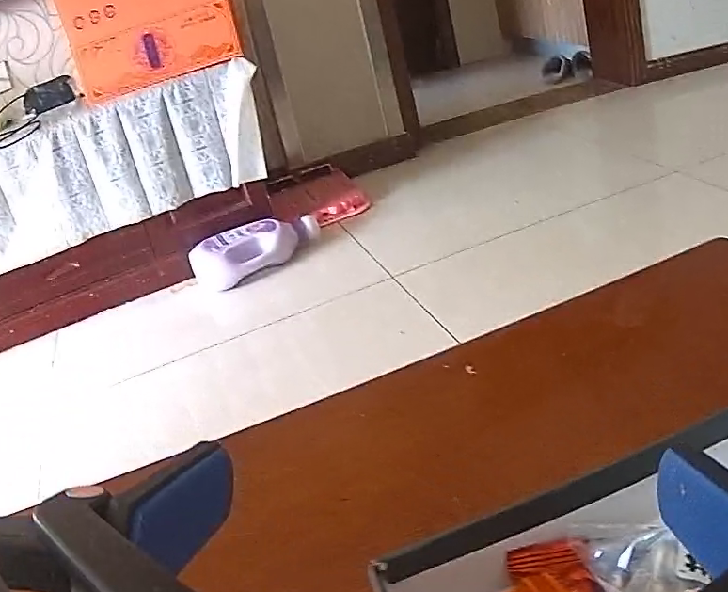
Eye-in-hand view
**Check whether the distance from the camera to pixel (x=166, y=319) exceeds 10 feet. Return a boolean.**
false

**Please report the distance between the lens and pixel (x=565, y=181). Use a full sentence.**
By my estimate, pixel (x=565, y=181) is 6.2 feet from the camera.

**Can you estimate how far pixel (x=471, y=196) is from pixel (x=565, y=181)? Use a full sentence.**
The segment joining pixel (x=565, y=181) and pixel (x=471, y=196) has a length of 0.9 feet.

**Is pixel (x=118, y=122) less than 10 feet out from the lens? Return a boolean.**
true

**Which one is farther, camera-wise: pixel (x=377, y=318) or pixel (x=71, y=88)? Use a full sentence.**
Of the pair pixel (x=377, y=318) and pixel (x=71, y=88), the one farther out is pixel (x=71, y=88).

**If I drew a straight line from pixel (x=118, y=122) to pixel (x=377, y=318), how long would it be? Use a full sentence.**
Going straight from pixel (x=118, y=122) to pixel (x=377, y=318) covers 2.7 feet.

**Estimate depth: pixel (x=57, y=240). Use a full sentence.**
Pixel (x=57, y=240) has a depth from the camera of 5.6 feet.

